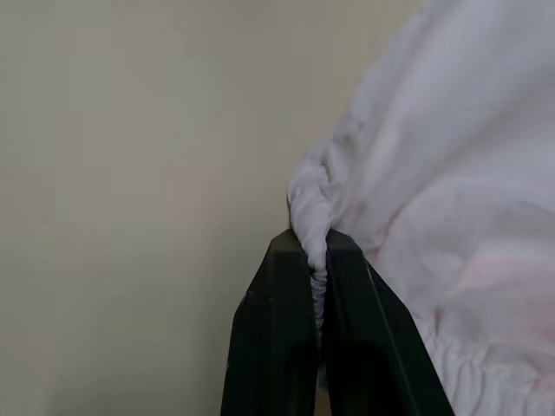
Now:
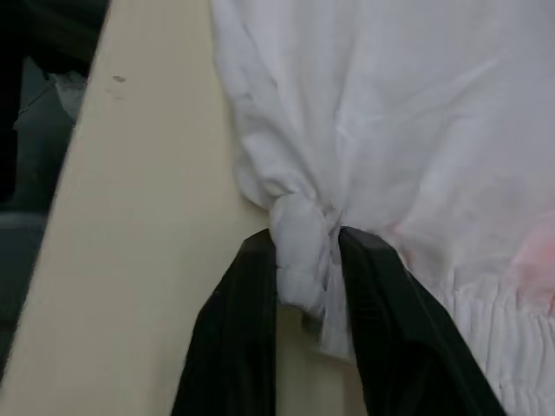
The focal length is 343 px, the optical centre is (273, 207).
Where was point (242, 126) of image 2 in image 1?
moved
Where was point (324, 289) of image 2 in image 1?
moved
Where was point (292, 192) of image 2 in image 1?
moved
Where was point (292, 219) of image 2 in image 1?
moved
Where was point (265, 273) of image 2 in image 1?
on the gripper
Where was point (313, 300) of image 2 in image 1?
moved
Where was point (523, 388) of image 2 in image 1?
out of view
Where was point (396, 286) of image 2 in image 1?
on the gripper
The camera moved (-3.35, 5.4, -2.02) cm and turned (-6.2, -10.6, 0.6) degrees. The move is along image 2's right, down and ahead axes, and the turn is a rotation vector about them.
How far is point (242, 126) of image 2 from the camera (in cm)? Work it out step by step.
Same point in image 1: it moved, so can't triangulate
Estimated depth ≈ 10.0 cm
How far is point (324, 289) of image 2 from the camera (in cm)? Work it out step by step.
Same point in image 1: it moved, so can't triangulate
Estimated depth ≈ 8.1 cm
